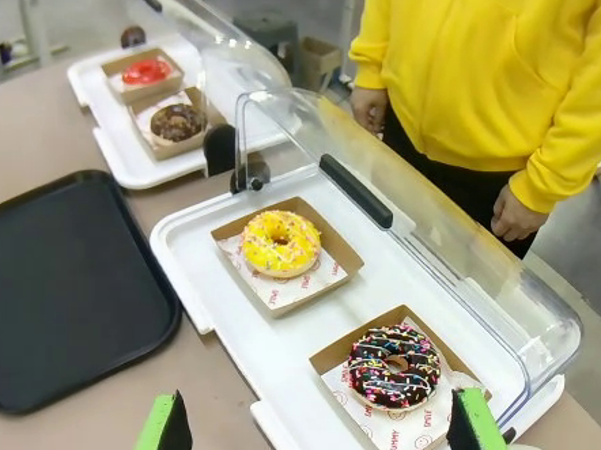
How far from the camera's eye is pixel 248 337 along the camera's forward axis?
1.711 feet

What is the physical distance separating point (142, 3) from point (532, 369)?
0.820m

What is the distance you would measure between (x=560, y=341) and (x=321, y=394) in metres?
0.239

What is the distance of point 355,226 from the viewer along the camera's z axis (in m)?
0.648

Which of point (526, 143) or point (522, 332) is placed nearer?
point (522, 332)

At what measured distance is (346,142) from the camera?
48.5cm

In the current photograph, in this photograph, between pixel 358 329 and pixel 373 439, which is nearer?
pixel 373 439

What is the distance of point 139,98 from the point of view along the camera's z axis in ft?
2.748

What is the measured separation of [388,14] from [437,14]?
0.554 ft

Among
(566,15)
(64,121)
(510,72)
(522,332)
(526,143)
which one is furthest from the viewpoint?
(64,121)

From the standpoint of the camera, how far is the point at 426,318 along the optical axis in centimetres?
54.1

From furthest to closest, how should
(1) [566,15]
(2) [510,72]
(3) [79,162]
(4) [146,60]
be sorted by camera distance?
(4) [146,60] → (3) [79,162] → (2) [510,72] → (1) [566,15]

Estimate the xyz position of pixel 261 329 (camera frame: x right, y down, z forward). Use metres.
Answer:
(-0.043, 0.114, 0.529)

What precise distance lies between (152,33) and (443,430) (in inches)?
36.09

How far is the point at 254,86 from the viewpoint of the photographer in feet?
1.981

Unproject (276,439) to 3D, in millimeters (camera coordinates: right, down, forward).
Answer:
(-25, 195, 420)

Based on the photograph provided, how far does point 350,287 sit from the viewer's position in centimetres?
57.5

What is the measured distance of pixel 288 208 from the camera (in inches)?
25.28

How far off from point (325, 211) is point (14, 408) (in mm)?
463

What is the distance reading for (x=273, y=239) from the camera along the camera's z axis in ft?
1.937

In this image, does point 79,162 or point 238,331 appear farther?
point 79,162

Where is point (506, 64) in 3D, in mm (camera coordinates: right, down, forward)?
(258, -208, 569)

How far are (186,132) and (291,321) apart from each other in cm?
37.2
